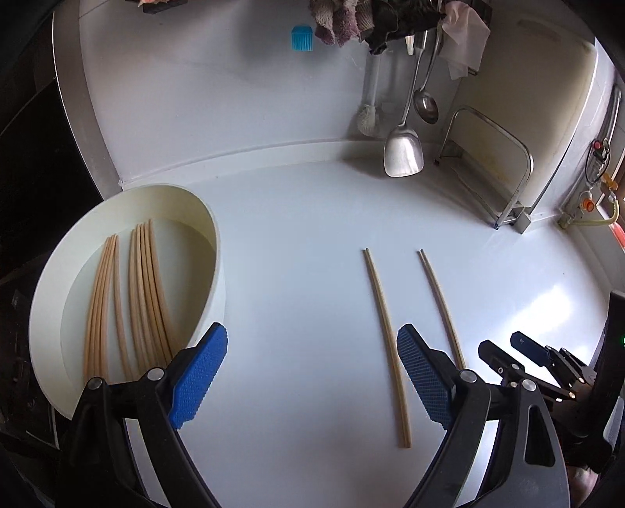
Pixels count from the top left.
What's the as-the-crow-flies distance from the surface at (143, 201) to the surface at (310, 165) in m? 0.289 meters.
Compare the surface at (310, 165) with the surface at (273, 60): which one is closer to the camera? The surface at (273, 60).
the surface at (398, 71) further from lens than the surface at (402, 380) Yep.
